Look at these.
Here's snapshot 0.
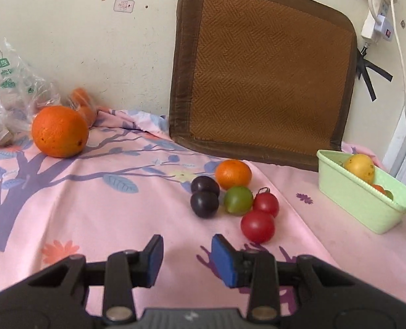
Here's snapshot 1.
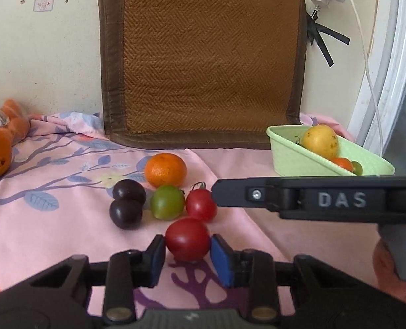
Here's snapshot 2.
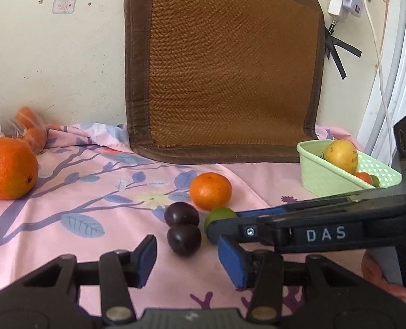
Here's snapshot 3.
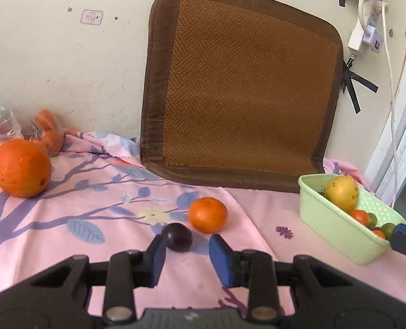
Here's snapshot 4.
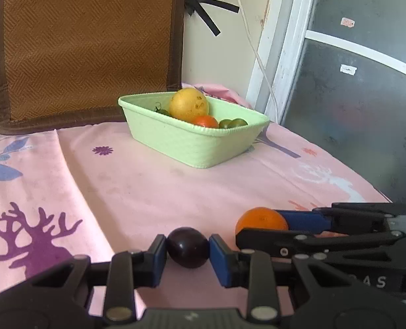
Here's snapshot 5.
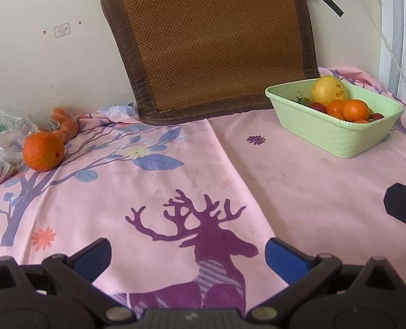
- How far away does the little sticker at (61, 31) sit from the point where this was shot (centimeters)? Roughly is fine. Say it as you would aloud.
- thirty-seven centimetres
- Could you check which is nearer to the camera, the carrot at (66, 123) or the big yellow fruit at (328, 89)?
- the big yellow fruit
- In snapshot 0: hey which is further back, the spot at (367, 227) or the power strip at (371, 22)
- the power strip at (371, 22)
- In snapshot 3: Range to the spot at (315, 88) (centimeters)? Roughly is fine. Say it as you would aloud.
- forty-four centimetres
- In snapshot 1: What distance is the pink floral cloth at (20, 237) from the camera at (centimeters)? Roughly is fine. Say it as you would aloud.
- fifteen centimetres
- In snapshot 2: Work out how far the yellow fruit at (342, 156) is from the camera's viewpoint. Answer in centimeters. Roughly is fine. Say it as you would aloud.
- thirty-five centimetres
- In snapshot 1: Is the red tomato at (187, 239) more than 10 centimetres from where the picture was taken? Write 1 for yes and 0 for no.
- 1
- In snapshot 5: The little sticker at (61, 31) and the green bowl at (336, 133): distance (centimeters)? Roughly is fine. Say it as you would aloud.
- fifty centimetres
